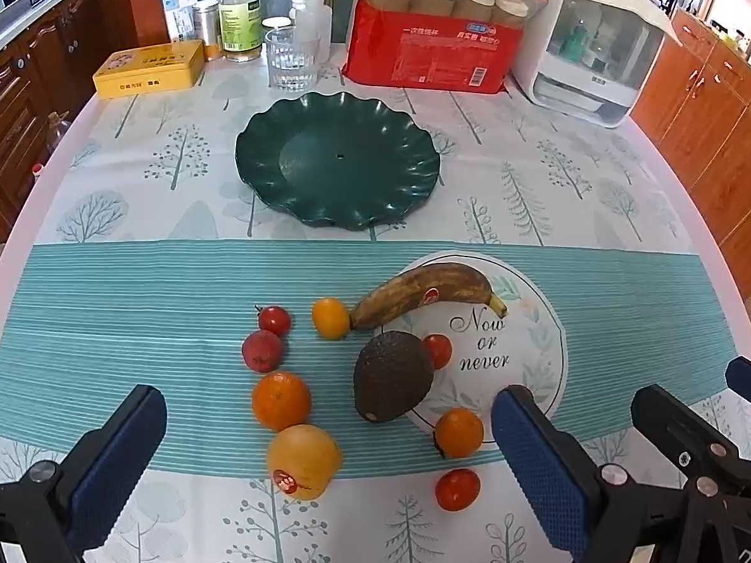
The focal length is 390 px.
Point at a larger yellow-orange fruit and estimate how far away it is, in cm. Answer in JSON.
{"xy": [304, 461], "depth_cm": 23.9}
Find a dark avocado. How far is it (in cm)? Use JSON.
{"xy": [391, 375], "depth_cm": 26.8}
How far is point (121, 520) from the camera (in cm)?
23.9
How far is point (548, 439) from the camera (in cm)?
7.8
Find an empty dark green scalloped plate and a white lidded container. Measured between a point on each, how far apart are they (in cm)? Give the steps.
Empty dark green scalloped plate: at (338, 161), depth ≈ 45.4 cm
White lidded container: at (592, 39), depth ≈ 46.4 cm
Difference in the image plane ≈ 53.1 cm
Depth difference = 46.4 - 45.4 = 1.0 cm
Distance = sqrt(difference in the image plane^2 + depth difference^2) = sqrt(53.1^2 + 1.0^2) = 53.1 cm
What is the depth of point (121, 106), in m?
0.531
